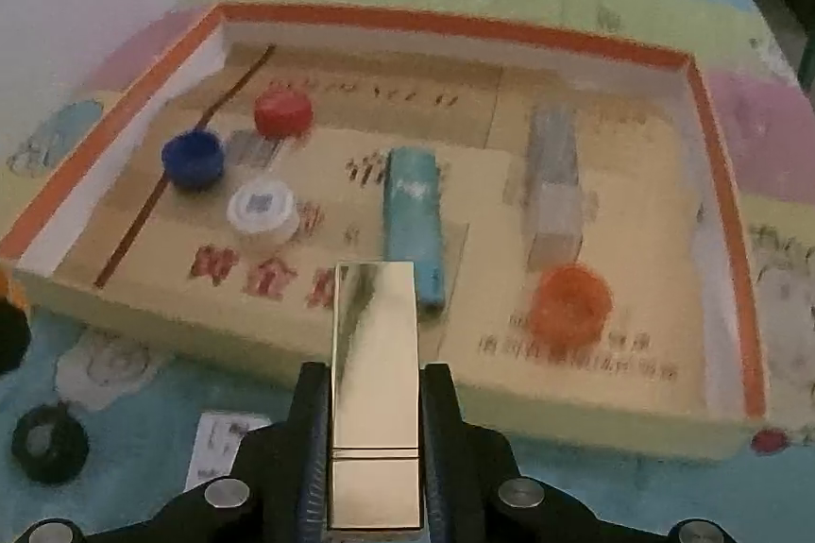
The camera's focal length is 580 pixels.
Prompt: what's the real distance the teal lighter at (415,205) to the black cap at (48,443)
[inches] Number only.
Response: 6.7

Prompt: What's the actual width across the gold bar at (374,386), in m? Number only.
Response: 0.017

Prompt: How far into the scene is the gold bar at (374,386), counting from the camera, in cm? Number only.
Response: 11.4

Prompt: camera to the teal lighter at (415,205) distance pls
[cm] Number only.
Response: 23.8

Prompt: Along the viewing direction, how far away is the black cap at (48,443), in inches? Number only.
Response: 6.9

